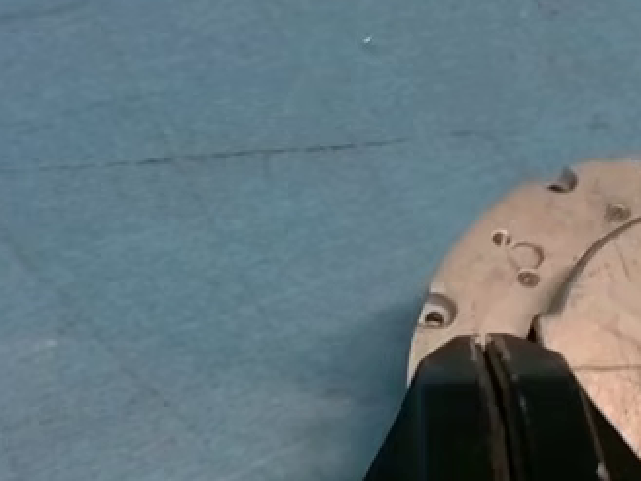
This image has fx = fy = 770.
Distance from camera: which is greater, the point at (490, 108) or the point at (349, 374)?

point at (490, 108)

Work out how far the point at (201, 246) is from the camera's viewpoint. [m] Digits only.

0.141

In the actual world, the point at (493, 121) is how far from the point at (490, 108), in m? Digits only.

0.004

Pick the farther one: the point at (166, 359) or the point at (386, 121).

point at (386, 121)

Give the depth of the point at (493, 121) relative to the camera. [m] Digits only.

0.177

